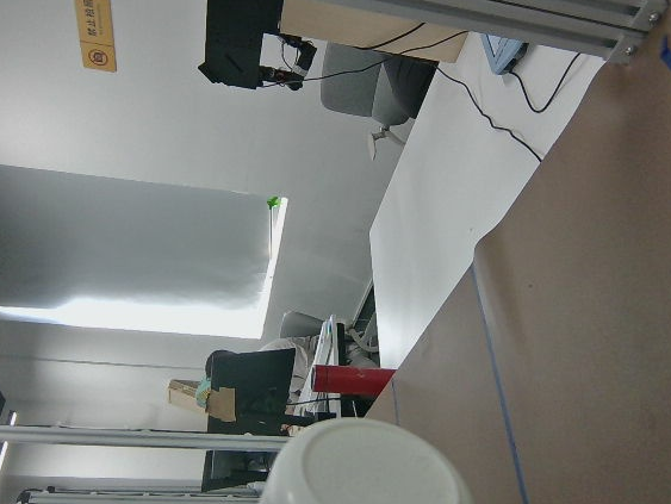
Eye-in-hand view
### What is the depth value of the spot at 435,267, in inches?
47.9 inches

### What is the depth value of the spot at 602,140, in inches?
20.9 inches

### What is the depth value of the spot at 479,354, in inches?
29.5 inches

### What is the depth value of the spot at 446,267, in inches?
45.5 inches

### What is the depth value of the spot at 399,178, in inches?
60.5 inches

### What is the depth value of the spot at 386,254, in inches?
62.9 inches

### how far away is the spot at 579,75 from the camera in this shot
[inches]
29.7 inches

